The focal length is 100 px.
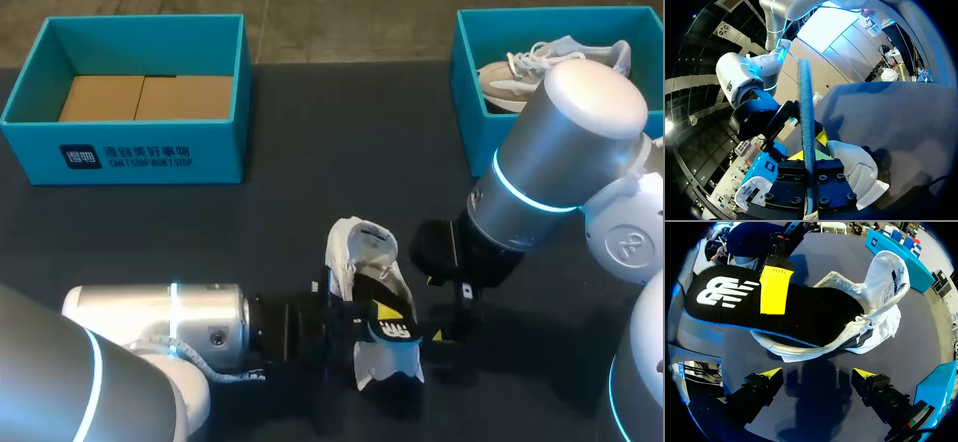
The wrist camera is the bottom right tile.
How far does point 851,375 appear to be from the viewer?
0.585ft

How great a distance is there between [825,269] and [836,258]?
0.336 ft

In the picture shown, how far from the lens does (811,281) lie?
0.246 meters

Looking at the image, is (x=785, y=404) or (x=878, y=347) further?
(x=878, y=347)

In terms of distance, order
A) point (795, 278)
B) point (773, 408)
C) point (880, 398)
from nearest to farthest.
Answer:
point (880, 398), point (773, 408), point (795, 278)

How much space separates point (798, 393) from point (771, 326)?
163 mm

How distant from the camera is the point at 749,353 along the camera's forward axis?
195 millimetres

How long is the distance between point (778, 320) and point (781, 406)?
0.200 meters

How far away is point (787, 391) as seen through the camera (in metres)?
0.172

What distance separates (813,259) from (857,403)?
0.460 metres

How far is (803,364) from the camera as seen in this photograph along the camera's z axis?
0.616 feet

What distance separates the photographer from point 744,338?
0.675 ft

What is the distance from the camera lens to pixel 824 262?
0.903 ft

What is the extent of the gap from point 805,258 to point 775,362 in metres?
0.377

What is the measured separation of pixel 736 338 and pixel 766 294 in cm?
24.7

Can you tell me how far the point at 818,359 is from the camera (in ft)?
0.622

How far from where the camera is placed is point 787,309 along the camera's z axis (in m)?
0.076

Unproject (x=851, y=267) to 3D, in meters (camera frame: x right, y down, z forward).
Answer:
(0.121, -0.238, 0.266)

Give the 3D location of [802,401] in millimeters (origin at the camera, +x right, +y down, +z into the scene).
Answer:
(-32, 139, 166)

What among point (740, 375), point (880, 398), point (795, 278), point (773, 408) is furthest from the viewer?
point (795, 278)

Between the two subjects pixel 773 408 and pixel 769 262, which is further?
pixel 773 408

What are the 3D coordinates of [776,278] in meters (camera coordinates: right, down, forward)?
(-0.032, -0.044, 0.061)

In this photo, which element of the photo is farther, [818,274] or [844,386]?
[818,274]
